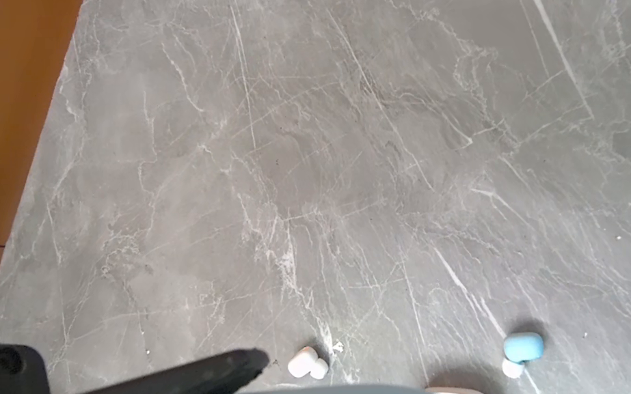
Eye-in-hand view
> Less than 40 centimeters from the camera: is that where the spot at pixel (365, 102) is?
yes
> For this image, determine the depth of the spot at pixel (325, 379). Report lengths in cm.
30.6 centimeters
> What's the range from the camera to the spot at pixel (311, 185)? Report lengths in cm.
33.8 centimeters
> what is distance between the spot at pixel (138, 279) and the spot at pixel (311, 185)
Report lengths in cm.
18.4 centimeters
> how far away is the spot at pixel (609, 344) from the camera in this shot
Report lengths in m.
0.217 meters
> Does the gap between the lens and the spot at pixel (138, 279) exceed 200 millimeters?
yes
